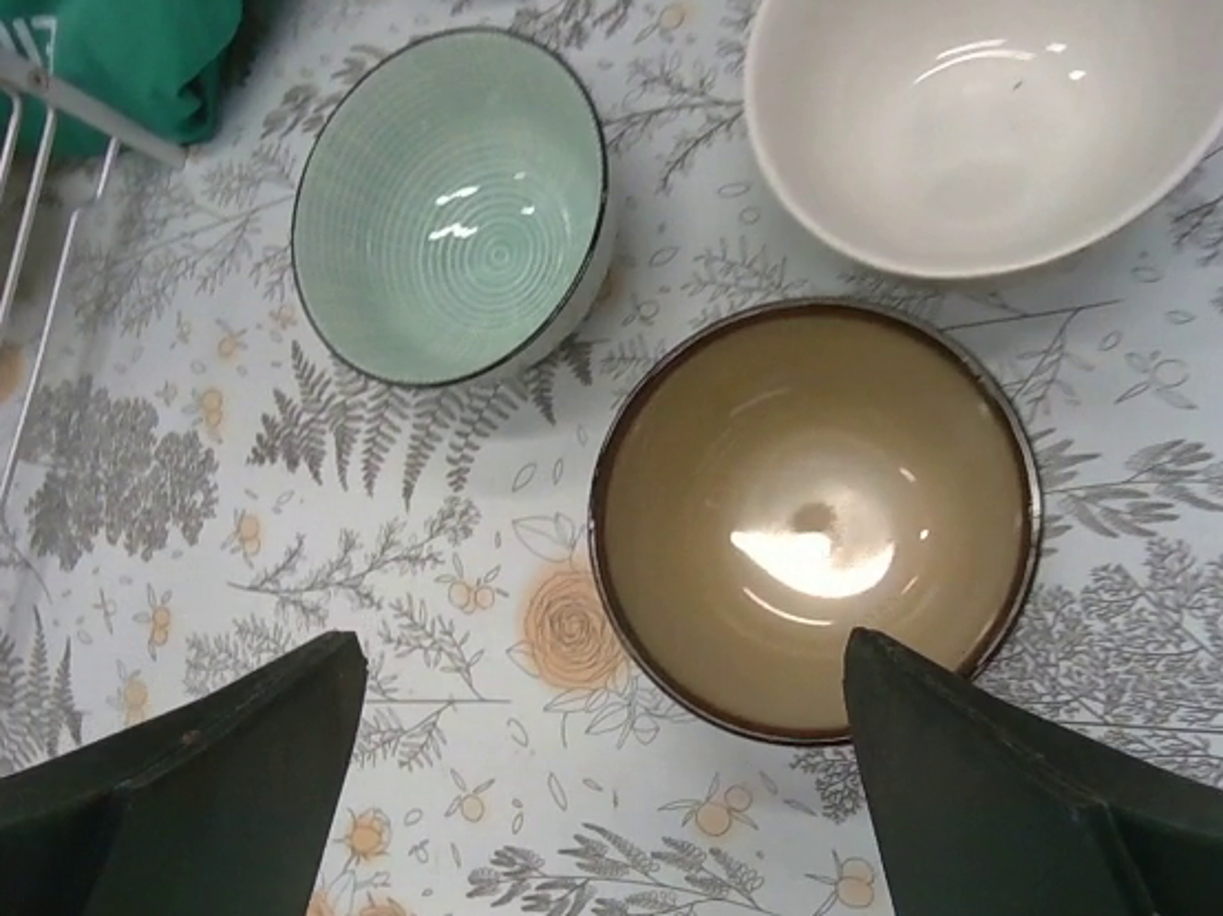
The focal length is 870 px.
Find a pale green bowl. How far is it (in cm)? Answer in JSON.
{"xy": [449, 241], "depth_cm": 31.0}
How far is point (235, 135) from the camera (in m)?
0.375
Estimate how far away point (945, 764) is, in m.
0.103
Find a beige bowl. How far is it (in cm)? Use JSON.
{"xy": [817, 475], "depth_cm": 26.0}
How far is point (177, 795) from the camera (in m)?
0.086
